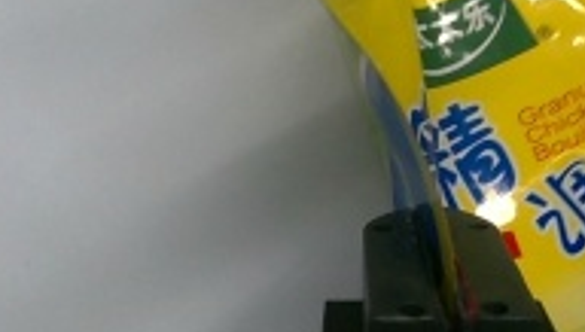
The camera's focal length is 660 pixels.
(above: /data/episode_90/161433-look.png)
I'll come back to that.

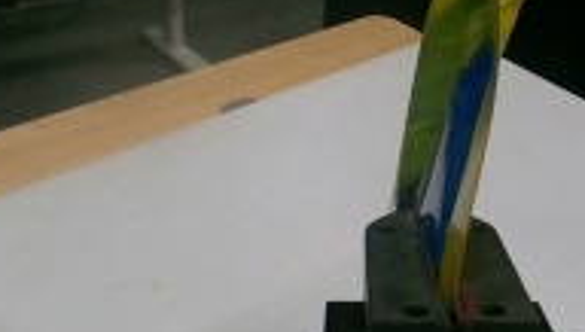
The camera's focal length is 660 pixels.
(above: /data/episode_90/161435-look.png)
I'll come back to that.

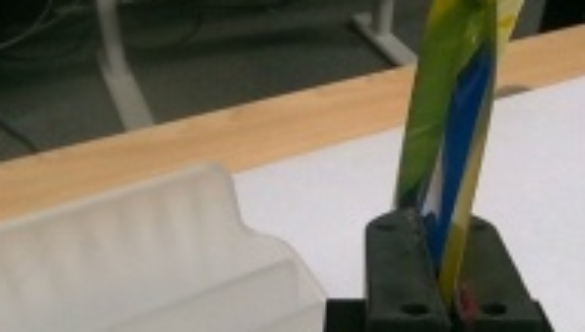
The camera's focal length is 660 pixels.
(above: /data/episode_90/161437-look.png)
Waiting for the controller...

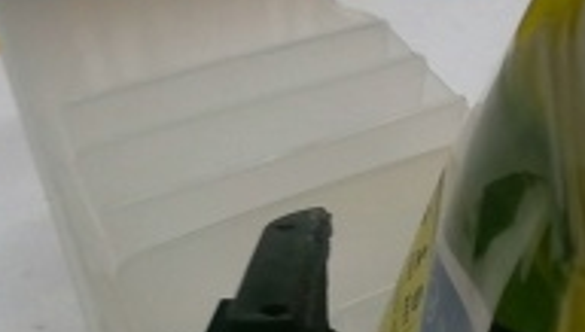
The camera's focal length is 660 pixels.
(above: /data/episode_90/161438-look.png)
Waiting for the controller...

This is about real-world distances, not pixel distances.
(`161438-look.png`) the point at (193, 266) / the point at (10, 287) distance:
76 millimeters
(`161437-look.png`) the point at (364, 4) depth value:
2060 millimeters
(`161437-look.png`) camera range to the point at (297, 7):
2022 millimeters
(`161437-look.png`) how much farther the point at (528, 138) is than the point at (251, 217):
65 millimeters
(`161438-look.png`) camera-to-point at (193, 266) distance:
224 millimeters
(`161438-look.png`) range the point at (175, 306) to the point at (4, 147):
137 millimeters
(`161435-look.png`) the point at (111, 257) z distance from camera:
390 millimeters
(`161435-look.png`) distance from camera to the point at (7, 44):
1867 millimeters
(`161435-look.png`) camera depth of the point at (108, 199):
431 millimeters
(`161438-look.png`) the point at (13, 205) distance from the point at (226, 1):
120 millimeters
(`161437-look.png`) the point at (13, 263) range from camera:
248 millimeters
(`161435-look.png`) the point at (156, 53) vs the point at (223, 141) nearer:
the point at (223, 141)
